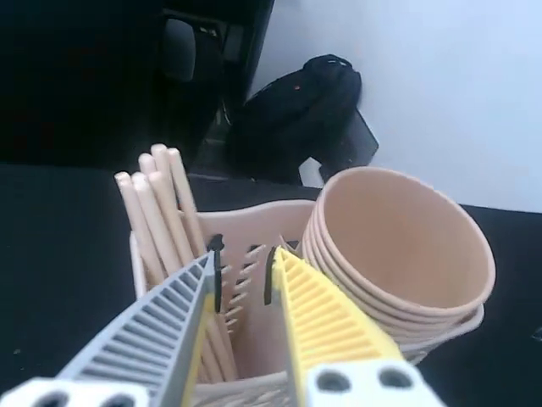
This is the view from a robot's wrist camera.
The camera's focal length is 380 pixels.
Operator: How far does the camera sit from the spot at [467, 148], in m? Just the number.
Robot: 0.756
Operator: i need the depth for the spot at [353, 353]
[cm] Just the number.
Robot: 8.5
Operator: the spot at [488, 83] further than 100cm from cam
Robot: no
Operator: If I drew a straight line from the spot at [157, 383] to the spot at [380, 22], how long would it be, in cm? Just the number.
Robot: 106.4
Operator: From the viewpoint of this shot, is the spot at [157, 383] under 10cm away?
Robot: yes
